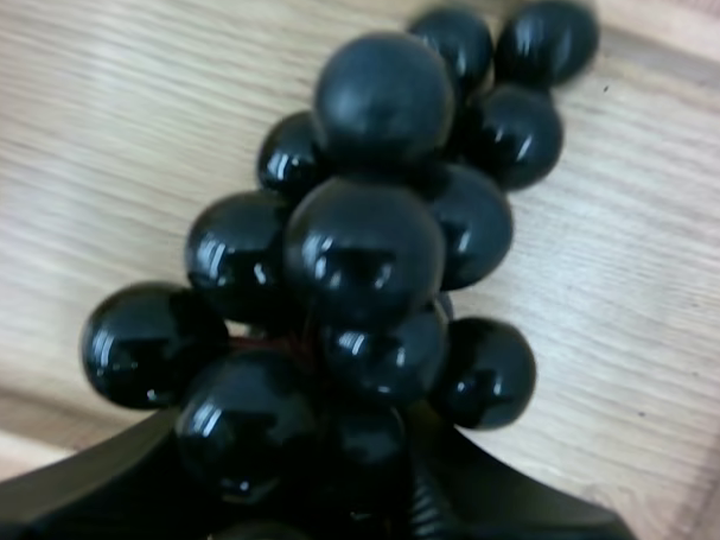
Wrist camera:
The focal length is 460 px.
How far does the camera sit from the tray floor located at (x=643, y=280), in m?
roughly 0.128m

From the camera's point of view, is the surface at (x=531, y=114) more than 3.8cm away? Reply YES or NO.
YES

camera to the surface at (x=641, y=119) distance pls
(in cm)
roughly 11.9cm

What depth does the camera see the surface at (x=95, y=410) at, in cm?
roughly 14.2cm

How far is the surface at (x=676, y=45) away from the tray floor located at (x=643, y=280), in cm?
roughly 6.0cm

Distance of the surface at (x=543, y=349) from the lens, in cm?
roughly 13.3cm

